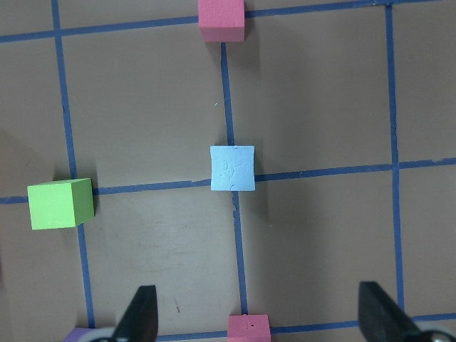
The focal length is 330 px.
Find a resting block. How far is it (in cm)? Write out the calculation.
Pixel: (59, 203)
Endpoints: (58, 181), (63, 227)
Size in pixels = √((63 − 58)² + (227 − 181)²) = 46 px
Real size ≈ 6.2 cm
Depth = focal length × real size ÷ size in pixels = 330 × 6.2 ÷ 46 = 44.5 cm
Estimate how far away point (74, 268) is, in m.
0.511
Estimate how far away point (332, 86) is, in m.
0.483
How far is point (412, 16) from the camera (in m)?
0.473
